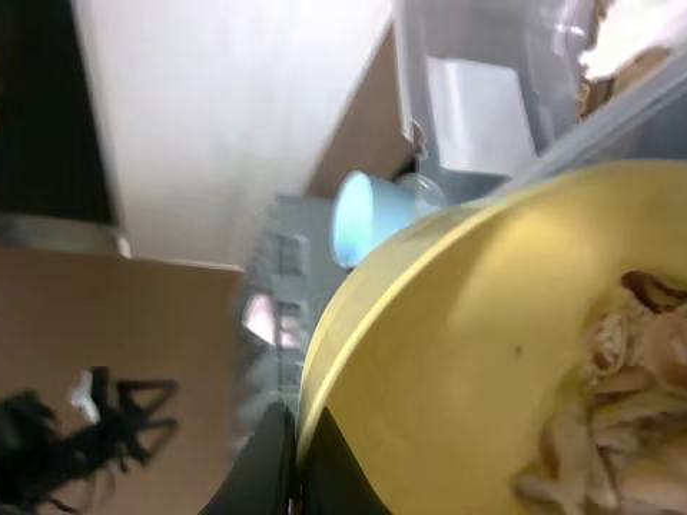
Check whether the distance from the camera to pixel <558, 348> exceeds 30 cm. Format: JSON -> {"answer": false}
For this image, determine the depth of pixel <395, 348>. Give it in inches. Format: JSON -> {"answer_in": 4.6}
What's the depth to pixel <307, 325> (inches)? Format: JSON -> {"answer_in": 23.5}
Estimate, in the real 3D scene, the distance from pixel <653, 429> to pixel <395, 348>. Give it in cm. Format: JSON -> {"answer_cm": 6.8}
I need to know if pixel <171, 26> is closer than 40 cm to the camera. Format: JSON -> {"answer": false}
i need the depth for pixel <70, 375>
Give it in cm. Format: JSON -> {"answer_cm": 97.6}
